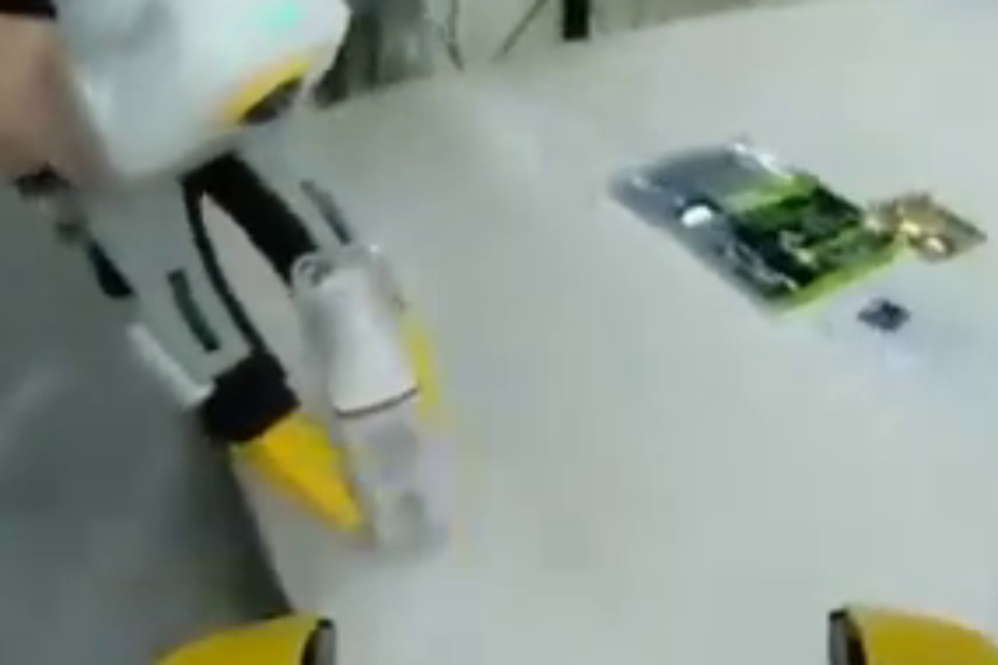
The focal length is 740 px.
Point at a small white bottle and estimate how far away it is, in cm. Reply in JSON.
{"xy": [351, 302], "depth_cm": 19.8}
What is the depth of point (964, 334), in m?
0.360
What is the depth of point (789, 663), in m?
0.227
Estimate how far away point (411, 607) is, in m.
0.247
